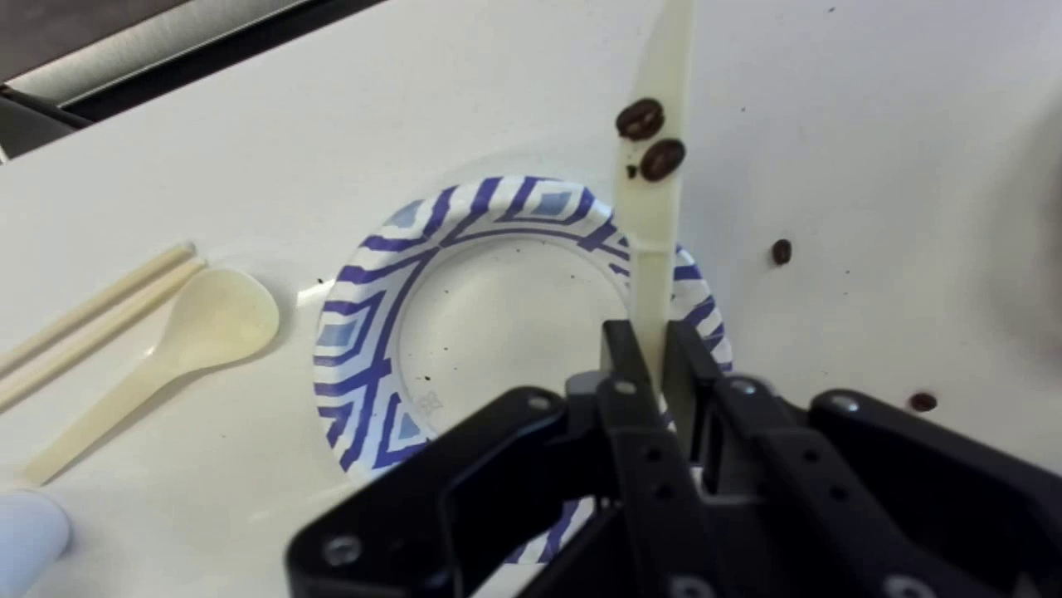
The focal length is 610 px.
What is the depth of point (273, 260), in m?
0.241
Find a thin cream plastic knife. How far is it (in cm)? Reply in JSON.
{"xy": [647, 200], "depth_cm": 15.9}
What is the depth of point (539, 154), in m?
0.231
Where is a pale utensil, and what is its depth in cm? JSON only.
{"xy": [222, 325], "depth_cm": 23.9}
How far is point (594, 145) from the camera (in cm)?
23.1
